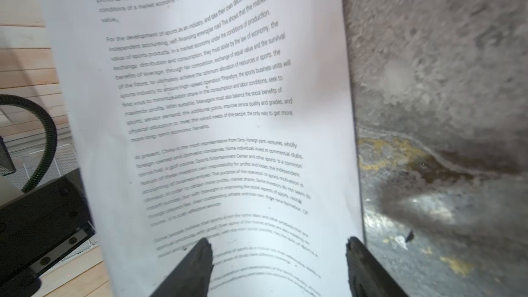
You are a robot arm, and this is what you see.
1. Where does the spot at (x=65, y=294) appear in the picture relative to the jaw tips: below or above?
below
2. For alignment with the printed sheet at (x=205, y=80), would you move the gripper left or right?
left
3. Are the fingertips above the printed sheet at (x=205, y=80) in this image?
no
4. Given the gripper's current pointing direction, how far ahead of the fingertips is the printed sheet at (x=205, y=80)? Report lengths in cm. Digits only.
8.3
